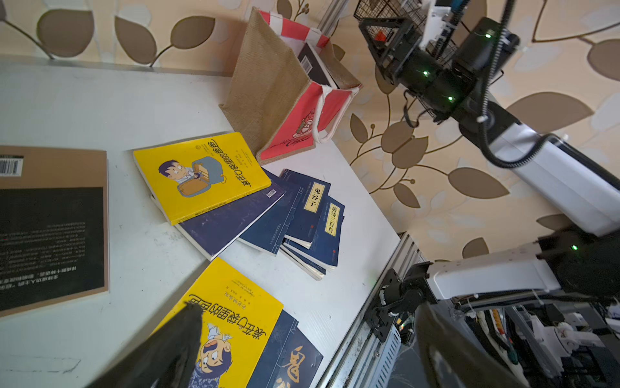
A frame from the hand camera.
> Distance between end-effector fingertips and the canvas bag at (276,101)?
17.7in
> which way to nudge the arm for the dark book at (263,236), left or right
left
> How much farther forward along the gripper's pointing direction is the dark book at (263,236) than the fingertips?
11.1in
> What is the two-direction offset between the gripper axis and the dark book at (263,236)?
left by 3.5in, then down by 6.9in
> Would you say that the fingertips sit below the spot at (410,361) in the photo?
no
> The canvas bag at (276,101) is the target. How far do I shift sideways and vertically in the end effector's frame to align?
left by 2.8in, then up by 1.6in
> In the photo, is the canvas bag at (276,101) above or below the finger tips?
above
